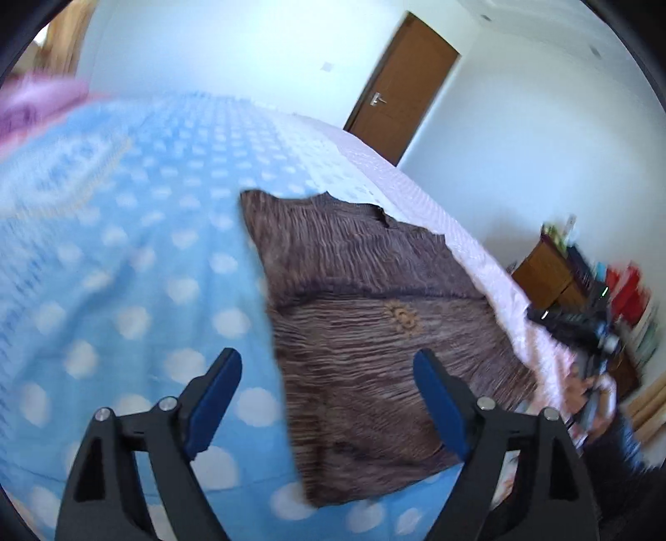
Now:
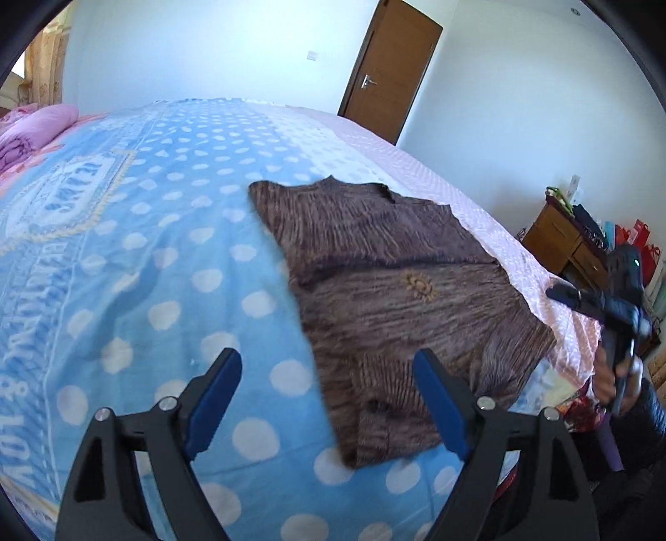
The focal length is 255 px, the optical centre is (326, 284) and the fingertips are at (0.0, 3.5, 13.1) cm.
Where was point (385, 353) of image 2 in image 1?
[359, 389]
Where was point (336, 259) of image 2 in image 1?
[320, 283]
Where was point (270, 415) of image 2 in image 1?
[232, 446]
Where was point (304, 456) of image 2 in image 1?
[264, 489]
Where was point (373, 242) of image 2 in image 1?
[360, 268]
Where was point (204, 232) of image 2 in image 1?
[187, 236]
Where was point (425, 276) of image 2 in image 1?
[410, 308]
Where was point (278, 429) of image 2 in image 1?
[239, 460]
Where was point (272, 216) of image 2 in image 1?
[259, 228]
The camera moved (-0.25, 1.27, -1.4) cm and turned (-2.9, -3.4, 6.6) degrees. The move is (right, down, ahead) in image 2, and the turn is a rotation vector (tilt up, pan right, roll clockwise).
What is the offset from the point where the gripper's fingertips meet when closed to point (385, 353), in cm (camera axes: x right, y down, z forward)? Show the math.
Same point in image 1: (359, 389)
Lens distortion: too large to triangulate
Estimated depth: about 21.0 cm
Right of the camera: about 5.0 cm
Down from the camera: about 5.9 cm
From the fingertips = (right, down, depth) - fingertips = (5.0, 5.9, 21.0) - (0.0, 3.5, 13.1) = (5.0, 2.4, 7.9) cm
Would the fingertips close on that exact spot? no
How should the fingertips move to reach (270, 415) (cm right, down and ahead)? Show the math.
Same point in image 1: (232, 446)
Lens distortion: too large to triangulate
Estimated depth: about 15.3 cm
Right of the camera: about -3.8 cm
Down from the camera: about 8.9 cm
From the fingertips = (right, down, depth) - fingertips = (-3.8, 8.9, 15.3) - (0.0, 3.5, 13.1) = (-3.8, 5.4, 2.2) cm
Would the fingertips close on that exact spot? no
